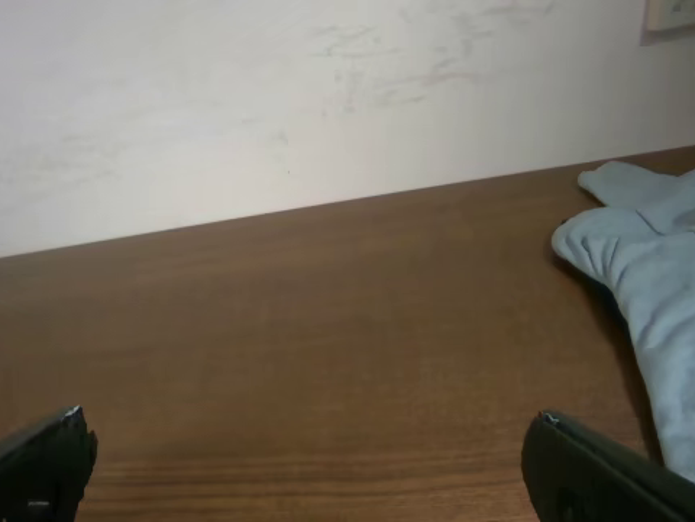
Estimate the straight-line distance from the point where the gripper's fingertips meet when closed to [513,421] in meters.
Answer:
0.236

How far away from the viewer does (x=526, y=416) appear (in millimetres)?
297

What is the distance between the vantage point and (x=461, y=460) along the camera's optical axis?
0.276 metres

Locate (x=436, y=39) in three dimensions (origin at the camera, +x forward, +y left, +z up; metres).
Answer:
(0.534, -0.099, 0.247)

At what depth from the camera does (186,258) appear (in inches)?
21.69

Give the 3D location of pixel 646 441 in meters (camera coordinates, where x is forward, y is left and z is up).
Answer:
(0.272, -0.164, -0.099)

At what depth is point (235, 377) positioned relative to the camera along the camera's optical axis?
0.362m

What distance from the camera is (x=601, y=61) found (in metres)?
0.553

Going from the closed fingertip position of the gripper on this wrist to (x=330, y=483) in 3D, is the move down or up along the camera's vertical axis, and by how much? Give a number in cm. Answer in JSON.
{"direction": "down", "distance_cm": 9.5}

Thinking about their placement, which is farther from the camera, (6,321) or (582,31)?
(582,31)

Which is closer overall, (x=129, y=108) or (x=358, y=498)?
(x=358, y=498)

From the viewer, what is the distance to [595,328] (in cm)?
35.6

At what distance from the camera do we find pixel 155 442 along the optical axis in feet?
1.033

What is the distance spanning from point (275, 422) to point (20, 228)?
541 millimetres

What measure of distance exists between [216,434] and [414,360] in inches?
5.93

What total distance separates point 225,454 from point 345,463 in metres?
0.080

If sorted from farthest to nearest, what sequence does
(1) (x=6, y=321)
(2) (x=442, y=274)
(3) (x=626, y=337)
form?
(1) (x=6, y=321), (2) (x=442, y=274), (3) (x=626, y=337)

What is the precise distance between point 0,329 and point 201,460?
13.28 inches

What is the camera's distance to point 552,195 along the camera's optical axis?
549mm

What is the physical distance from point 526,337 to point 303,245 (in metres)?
0.265

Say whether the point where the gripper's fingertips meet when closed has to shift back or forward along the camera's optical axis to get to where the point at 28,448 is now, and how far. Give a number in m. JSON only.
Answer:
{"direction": "back", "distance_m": 0.025}

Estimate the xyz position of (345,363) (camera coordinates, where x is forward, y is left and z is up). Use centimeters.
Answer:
(35.9, 0.2, -7.8)

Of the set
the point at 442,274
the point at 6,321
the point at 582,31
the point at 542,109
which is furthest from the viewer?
the point at 542,109

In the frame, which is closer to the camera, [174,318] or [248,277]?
[174,318]

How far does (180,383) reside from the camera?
1.195ft

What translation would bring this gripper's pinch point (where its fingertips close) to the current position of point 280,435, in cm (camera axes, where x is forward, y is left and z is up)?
(21.3, 3.6, -8.1)

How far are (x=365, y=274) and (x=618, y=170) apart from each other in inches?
12.75
